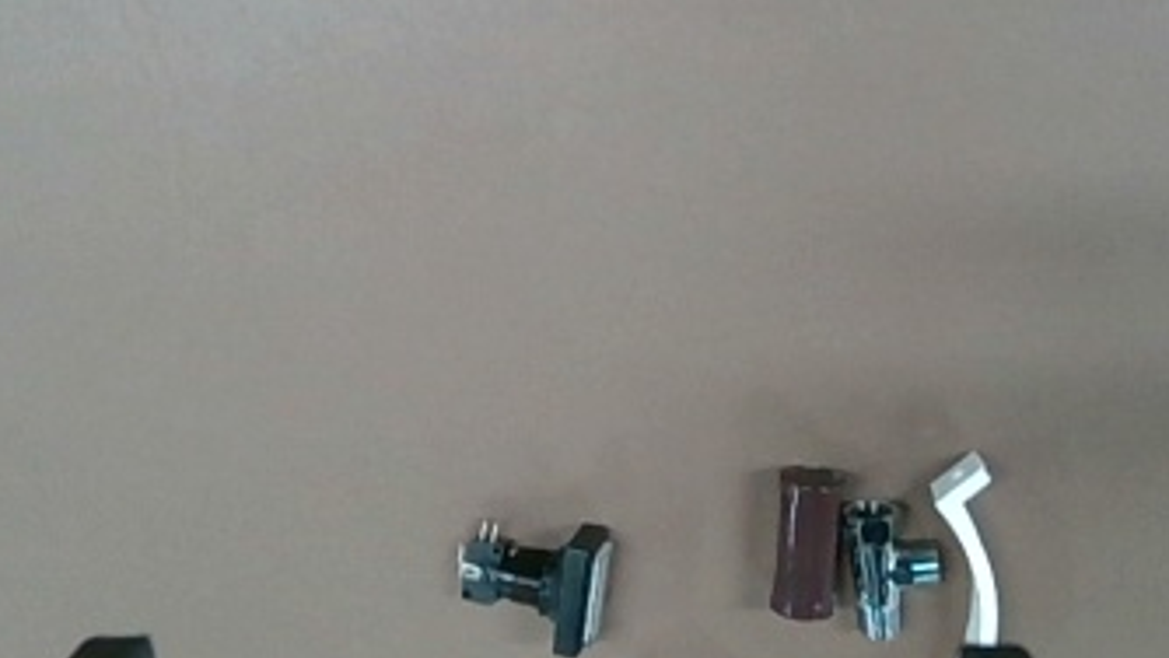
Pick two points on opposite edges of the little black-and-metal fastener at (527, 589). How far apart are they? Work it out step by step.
Actual span ≈ 6.6 cm
Edges: (460, 589), (607, 589)
Apparent span = 607 − 460 = 147 px
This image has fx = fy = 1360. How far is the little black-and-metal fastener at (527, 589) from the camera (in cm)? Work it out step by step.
Depth = focal length × actual span ÷ apparent span = 1360 × 6.6 ÷ 147 = 61.1 cm
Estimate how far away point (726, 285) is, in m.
0.592
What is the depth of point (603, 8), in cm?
58.1
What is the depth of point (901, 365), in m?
0.593
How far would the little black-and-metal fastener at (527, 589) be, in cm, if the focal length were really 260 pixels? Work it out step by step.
Depth = focal length × actual span ÷ apparent span = 260 × 6.6 ÷ 147 = 11.7 cm
